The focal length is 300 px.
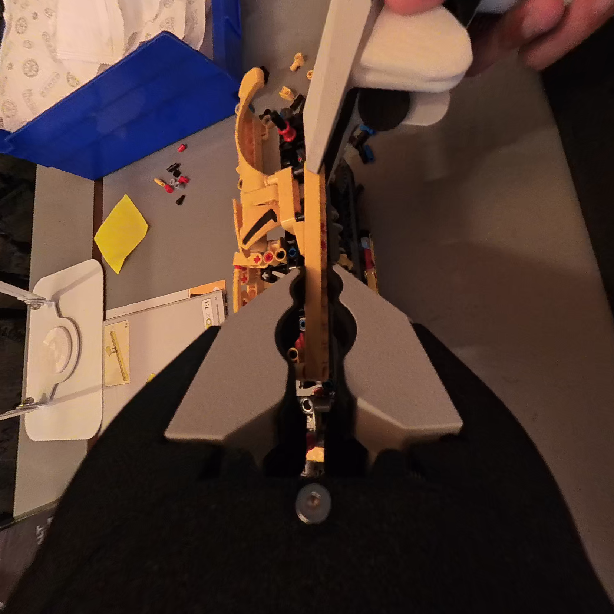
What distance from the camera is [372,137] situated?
253 millimetres

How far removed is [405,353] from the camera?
8.4 cm

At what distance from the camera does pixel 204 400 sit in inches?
2.89

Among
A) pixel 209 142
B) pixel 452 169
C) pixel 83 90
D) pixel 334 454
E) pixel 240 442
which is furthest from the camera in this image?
pixel 209 142

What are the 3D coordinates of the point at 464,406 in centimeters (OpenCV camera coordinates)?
(3.7, 2.3, 6.9)

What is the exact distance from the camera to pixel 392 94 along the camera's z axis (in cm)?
14.1

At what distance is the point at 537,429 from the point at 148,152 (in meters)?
0.482

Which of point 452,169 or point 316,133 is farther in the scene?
point 452,169

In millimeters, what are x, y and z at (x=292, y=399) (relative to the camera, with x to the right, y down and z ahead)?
(-3, 23, 75)

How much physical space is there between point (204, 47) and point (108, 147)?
164mm

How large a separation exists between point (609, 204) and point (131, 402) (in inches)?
10.04

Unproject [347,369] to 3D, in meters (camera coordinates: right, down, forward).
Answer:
(0.011, 0.017, 0.080)

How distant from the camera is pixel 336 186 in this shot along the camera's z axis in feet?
0.617

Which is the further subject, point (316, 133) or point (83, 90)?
point (83, 90)

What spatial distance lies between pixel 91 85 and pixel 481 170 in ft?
1.124

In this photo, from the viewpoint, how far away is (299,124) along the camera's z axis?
169 millimetres

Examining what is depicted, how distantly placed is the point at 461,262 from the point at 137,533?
22.7cm

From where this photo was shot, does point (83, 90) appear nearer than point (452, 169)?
No

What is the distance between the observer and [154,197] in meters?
0.373

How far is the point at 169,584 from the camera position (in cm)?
4.4

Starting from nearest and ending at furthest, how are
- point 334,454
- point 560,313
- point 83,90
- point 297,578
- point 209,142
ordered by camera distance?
1. point 297,578
2. point 334,454
3. point 560,313
4. point 83,90
5. point 209,142

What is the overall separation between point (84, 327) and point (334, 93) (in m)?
0.427

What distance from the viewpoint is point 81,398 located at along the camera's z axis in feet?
1.283
